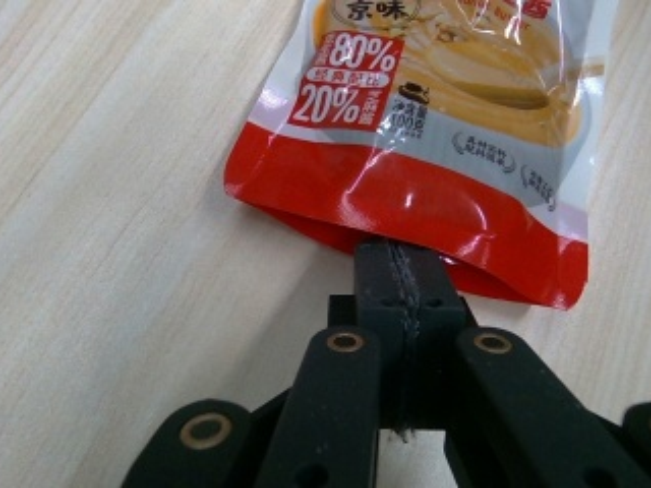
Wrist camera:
Input: Give me the depth of the spot at pixel (434,249).
Output: roughly 9.1 cm
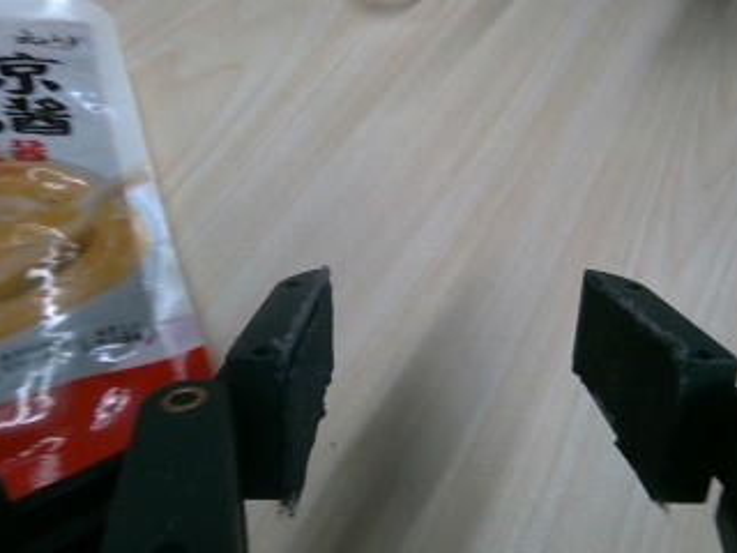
Input: Give me the depth of the spot at pixel (390,224).
Output: roughly 16.1 cm
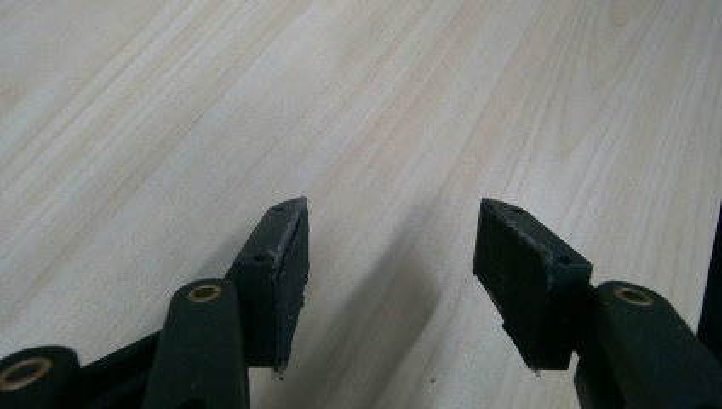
Input: Give me the depth of the spot at pixel (341,249).
Output: roughly 12.1 cm
